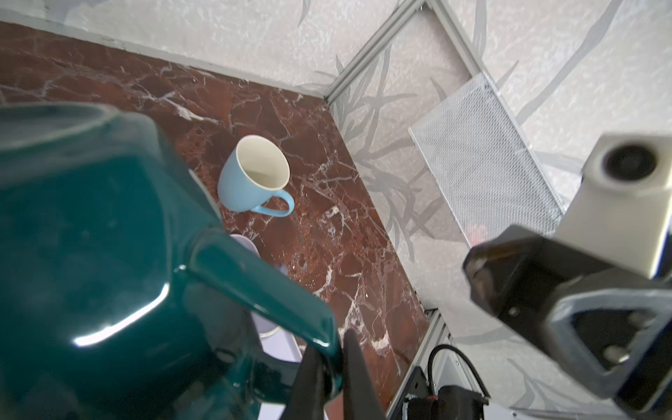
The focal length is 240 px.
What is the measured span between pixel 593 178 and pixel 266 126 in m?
0.512

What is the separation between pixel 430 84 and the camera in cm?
63.4

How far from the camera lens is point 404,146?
70.5 centimetres

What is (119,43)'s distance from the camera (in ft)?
1.240

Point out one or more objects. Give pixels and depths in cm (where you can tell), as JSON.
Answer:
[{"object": "table", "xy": [308, 242], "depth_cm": 47.5}, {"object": "dark teal mug", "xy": [108, 236]}]

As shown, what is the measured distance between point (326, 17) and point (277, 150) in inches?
15.13

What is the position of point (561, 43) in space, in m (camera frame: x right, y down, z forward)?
(0.462, -0.314, 0.478)

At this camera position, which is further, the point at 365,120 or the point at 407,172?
the point at 365,120

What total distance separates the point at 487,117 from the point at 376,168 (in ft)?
1.058

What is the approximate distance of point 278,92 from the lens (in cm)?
59.7

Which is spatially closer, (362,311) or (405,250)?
(362,311)

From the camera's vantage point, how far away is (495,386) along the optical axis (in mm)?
675

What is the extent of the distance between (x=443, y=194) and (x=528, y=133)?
0.225 metres

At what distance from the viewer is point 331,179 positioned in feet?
2.020

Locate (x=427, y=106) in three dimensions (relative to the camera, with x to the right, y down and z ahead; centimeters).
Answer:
(25.6, -26.3, 64.8)

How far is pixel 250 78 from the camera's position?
55.7cm

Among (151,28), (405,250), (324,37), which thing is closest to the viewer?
(151,28)

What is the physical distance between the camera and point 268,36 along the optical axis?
521 mm
